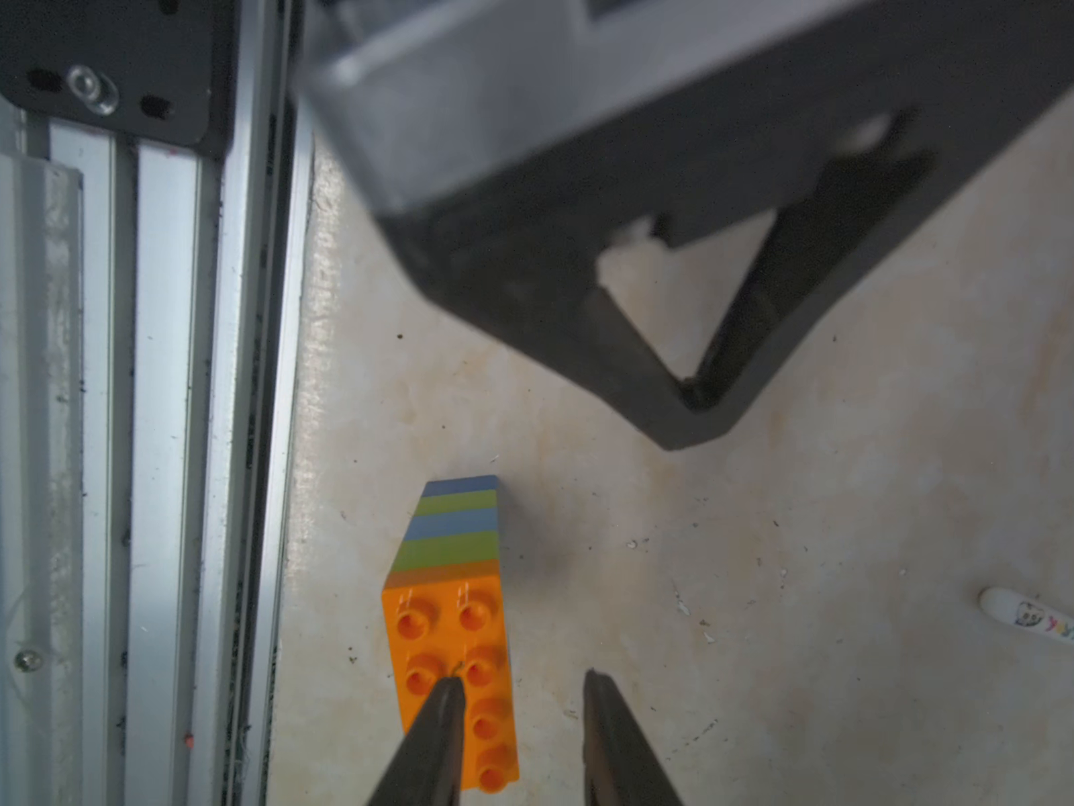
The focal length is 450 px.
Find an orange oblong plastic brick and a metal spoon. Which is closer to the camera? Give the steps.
Orange oblong plastic brick: at (443, 594), depth: about 11.2 cm
Metal spoon: at (1007, 606), depth: about 22.8 cm
Depths: 11.2 < 22.8
Closer: orange oblong plastic brick
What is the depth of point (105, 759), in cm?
21.8
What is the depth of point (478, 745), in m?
0.109
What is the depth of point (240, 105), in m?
0.167
